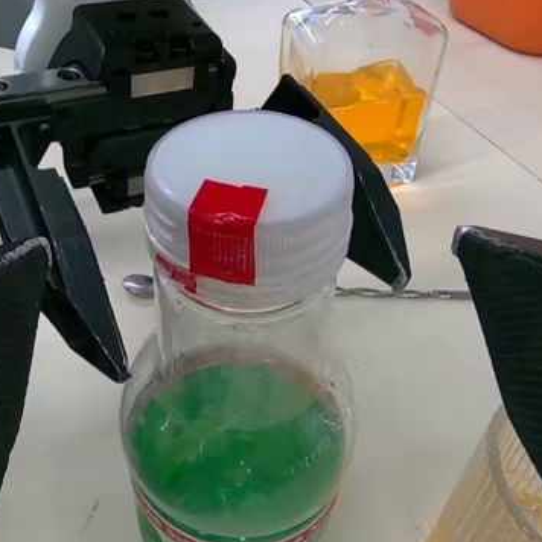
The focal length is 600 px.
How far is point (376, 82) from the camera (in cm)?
36.7
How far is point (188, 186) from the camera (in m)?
0.091
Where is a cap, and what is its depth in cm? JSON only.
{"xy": [227, 227], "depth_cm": 8.5}
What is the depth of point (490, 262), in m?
0.091
